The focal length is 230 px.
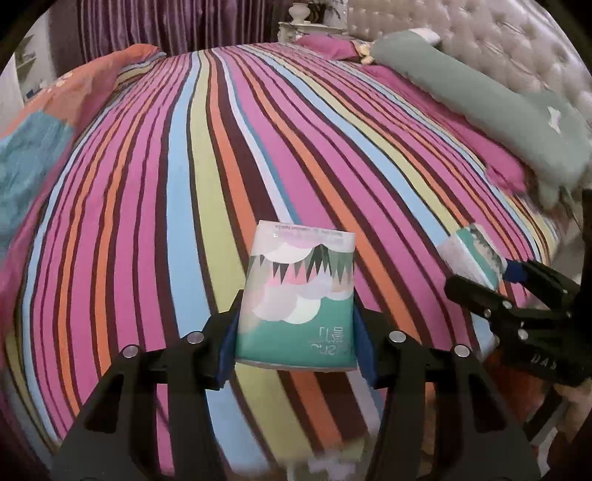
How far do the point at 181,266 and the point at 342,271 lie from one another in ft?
0.50

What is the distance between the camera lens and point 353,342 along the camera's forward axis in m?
0.09

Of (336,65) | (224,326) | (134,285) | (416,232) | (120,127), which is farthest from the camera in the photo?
(336,65)

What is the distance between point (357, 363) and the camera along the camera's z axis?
8.6cm

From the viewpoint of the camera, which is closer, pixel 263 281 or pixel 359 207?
pixel 263 281

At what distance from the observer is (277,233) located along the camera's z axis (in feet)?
0.36

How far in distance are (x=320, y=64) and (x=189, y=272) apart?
840mm

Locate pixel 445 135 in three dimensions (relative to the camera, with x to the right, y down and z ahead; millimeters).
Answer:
(349, -244, 407)

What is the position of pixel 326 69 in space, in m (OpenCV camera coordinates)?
(0.105, -0.581, 0.606)

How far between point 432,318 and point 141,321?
10.44 inches

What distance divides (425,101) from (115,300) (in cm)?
78.9

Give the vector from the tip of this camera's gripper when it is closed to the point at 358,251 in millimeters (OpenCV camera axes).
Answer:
(61, -24, 83)

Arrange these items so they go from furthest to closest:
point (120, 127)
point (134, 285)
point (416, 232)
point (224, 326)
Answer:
1. point (120, 127)
2. point (416, 232)
3. point (134, 285)
4. point (224, 326)

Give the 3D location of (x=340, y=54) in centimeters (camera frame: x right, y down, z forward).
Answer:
(19.4, -79.7, 72.3)

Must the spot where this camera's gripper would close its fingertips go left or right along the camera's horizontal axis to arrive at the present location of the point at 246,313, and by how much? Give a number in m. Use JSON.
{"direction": "left", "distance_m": 0.020}

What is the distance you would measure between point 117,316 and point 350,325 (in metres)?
0.20

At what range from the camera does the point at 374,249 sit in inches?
8.52

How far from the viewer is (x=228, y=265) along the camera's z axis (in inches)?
7.65

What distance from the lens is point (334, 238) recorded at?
11.0cm

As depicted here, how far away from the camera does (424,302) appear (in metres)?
0.19

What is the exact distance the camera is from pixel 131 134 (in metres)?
0.31

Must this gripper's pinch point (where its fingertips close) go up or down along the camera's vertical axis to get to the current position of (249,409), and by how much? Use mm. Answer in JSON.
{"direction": "down", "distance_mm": 91}

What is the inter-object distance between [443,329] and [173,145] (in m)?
0.42

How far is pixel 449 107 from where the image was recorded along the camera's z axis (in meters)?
0.42

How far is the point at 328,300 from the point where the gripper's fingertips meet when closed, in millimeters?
41

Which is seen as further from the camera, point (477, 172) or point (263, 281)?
point (477, 172)

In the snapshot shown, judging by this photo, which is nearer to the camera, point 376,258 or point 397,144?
point 376,258
